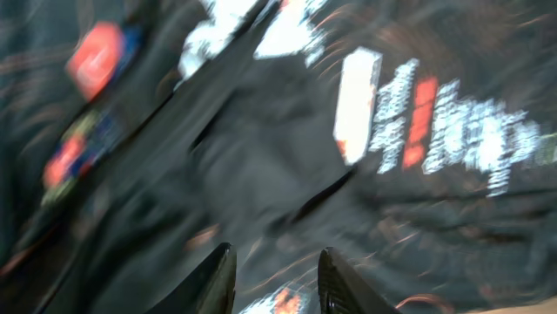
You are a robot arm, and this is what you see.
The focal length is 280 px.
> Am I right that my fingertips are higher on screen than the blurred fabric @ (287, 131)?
No.
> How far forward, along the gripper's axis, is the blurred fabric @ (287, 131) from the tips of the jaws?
About 12.7 cm along the axis.
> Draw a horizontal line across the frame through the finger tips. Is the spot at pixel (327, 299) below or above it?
In the frame, the spot at pixel (327, 299) is below the finger tips.
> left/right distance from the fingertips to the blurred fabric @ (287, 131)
Estimate: 0.6 cm to the right.
